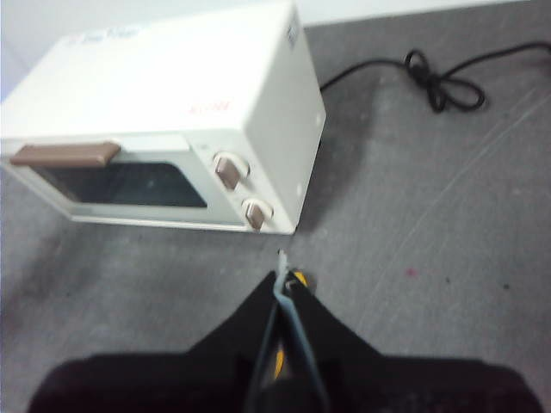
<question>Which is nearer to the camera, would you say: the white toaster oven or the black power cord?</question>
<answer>the white toaster oven</answer>
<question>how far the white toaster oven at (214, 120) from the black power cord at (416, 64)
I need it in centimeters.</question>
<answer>35.2cm</answer>
